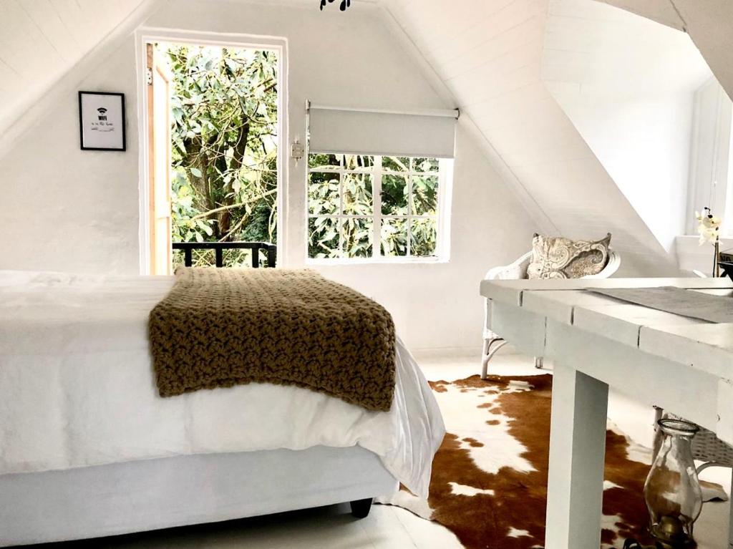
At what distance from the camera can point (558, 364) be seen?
130 cm

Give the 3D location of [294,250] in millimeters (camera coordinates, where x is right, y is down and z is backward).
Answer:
(-493, -167, -4219)

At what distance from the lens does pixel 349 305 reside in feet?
6.70

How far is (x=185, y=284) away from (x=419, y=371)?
104 centimetres

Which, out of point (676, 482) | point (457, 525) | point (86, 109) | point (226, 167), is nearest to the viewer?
point (676, 482)

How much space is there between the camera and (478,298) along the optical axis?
4645 millimetres

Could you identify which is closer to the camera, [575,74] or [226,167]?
[575,74]

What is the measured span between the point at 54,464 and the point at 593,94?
3.11 metres

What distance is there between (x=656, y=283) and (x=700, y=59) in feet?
8.06

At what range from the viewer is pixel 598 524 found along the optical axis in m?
1.31

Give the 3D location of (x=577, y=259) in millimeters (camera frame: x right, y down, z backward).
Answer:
(1232, -88, -3594)

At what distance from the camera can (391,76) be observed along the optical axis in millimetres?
4285

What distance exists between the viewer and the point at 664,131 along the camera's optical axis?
360cm

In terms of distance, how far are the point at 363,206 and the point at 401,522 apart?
3.52m

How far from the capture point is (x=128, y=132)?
153 inches

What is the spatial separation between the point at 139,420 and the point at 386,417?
731 mm

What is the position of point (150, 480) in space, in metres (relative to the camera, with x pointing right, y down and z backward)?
(-0.64, 0.61, -1.83)

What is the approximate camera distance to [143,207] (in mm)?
3988

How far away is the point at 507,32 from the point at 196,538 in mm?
2847

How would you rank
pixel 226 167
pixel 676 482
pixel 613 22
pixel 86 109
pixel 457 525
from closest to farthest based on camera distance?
1. pixel 676 482
2. pixel 457 525
3. pixel 613 22
4. pixel 86 109
5. pixel 226 167

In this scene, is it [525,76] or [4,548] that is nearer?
[4,548]

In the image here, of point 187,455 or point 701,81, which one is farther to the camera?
point 701,81

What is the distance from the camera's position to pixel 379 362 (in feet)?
6.27
